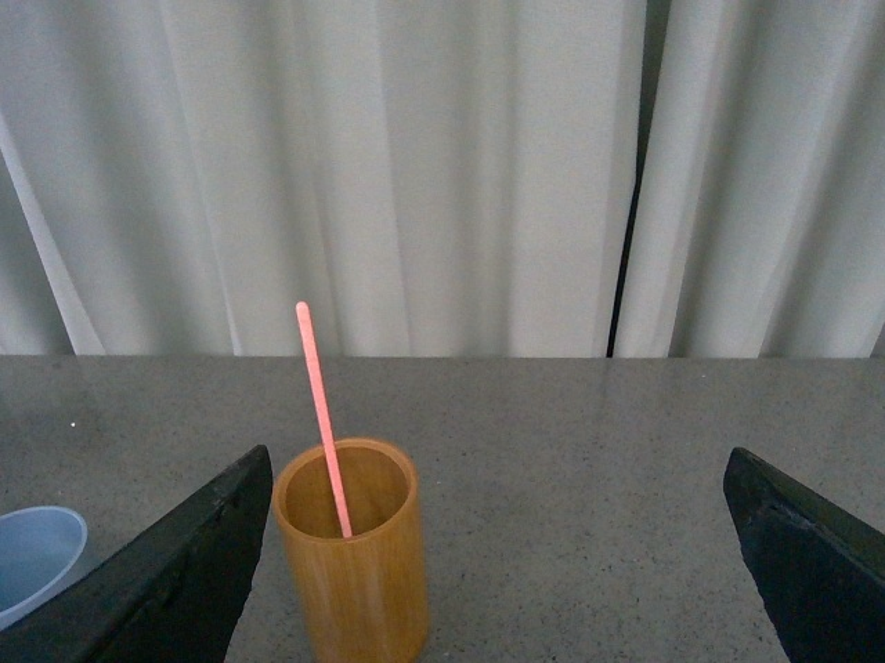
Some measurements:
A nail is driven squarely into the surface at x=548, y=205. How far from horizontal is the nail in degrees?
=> 2
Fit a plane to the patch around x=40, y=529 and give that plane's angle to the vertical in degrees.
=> 14
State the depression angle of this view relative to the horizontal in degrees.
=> 30
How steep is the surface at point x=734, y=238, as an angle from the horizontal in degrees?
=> 90
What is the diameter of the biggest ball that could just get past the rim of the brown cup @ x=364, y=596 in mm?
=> 73
